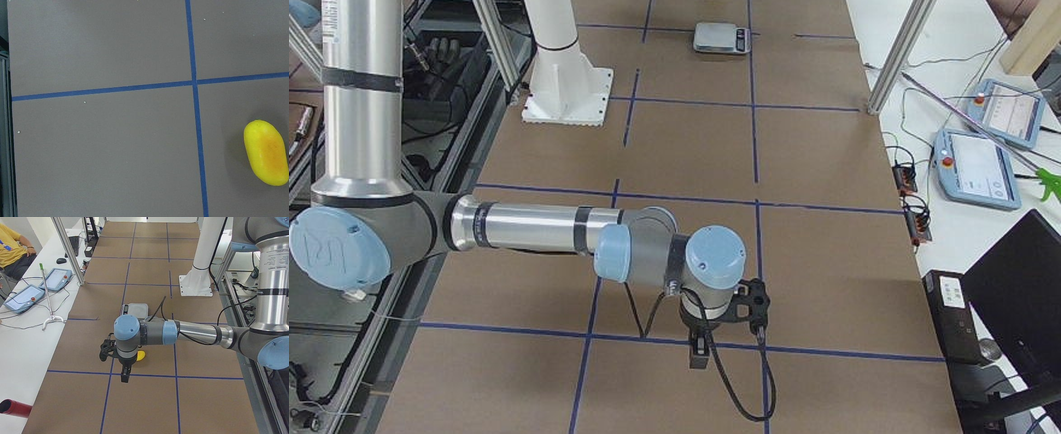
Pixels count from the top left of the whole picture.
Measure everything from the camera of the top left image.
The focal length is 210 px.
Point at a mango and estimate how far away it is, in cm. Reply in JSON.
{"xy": [266, 152], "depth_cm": 35.1}
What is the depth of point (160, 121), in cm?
42.5
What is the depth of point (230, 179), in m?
0.410
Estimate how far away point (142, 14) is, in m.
0.435
